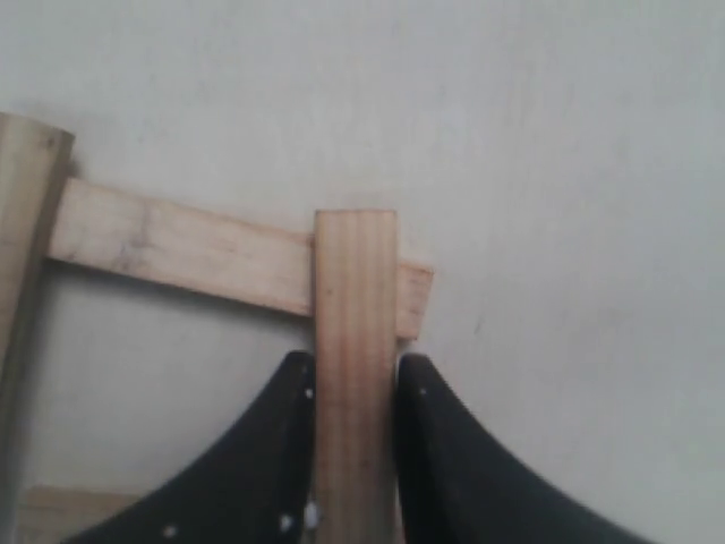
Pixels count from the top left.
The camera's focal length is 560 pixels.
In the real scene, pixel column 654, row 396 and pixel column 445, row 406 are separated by 89 millimetres, point to point.
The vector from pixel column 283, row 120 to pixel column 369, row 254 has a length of 41 millimetres.
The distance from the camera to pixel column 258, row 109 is 127 millimetres.
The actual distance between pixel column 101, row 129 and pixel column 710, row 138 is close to 147 millimetres.
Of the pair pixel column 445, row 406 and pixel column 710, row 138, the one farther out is pixel column 710, row 138.
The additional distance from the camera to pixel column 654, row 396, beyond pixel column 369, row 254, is 40 millimetres.
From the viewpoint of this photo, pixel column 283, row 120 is 128 millimetres away.
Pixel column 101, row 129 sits 124 millimetres from the camera.
